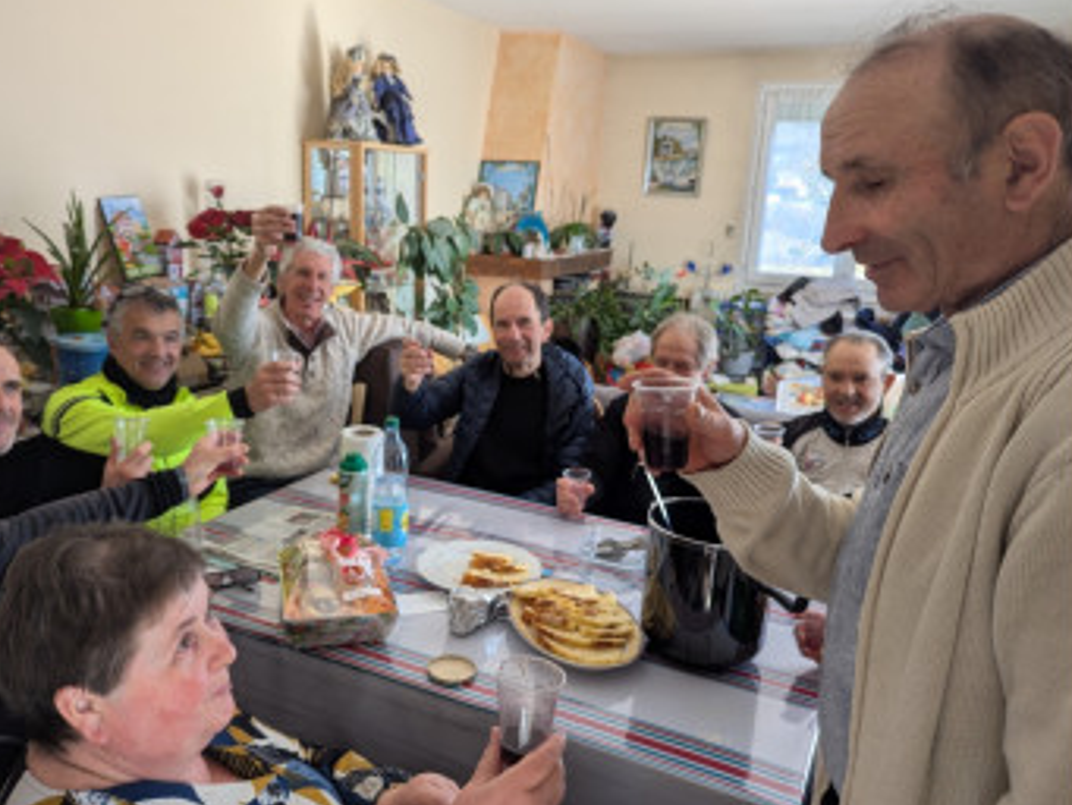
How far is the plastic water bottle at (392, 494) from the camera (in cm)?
164.0
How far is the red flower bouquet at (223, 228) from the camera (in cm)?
315.4
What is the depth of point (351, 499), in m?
1.65
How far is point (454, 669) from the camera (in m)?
1.21
